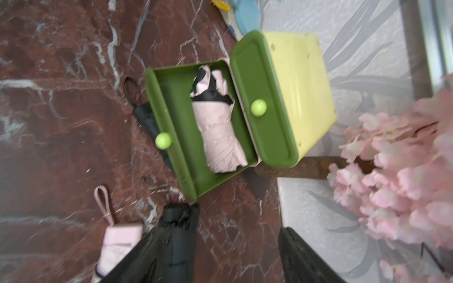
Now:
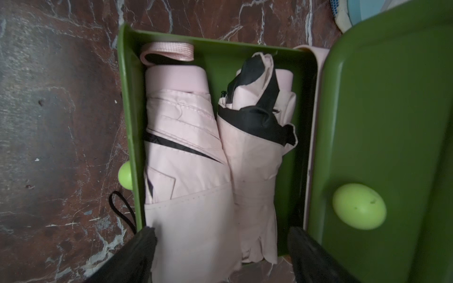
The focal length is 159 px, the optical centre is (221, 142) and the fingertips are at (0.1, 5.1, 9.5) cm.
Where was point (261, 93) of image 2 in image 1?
[210, 81]
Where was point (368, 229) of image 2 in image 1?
[263, 113]
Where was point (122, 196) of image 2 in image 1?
[146, 181]
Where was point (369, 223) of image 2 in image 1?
[262, 110]
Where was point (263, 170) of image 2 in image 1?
[223, 117]
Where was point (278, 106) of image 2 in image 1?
[218, 87]
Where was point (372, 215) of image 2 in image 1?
[261, 106]
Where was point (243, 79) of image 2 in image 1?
[198, 80]
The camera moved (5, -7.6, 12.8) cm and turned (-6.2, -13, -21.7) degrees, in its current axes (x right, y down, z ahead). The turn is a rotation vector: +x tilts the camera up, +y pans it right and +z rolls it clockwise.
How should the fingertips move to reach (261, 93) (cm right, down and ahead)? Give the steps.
Match in image 1: (210, 81)
Lens distortion: small, but non-square pixels can throw off triangulation
Depth by eye ~ 12.2 cm
Right of the camera ~ 3.1 cm
Down from the camera ~ -3.5 cm
Offset = (right, down, depth) - fingertips = (3.1, -3.5, 12.2) - (0.1, 5.1, 9.5) = (3.0, -8.6, 2.7) cm
If I closed now, would that point be between the fingertips? no
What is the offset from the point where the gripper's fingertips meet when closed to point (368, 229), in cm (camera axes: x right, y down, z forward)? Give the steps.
Match in image 1: (263, 113)
Lens distortion: small, but non-square pixels can throw off triangulation
Depth by eye ~ 9.0 cm
Right of the camera ~ 8.3 cm
Down from the camera ~ 4.6 cm
Offset = (right, down, depth) - fingertips = (8.3, 4.6, 9.0) - (0.1, 5.1, 9.5) = (8.2, -0.5, -0.5) cm
If I closed now, would that point be between the fingertips? no
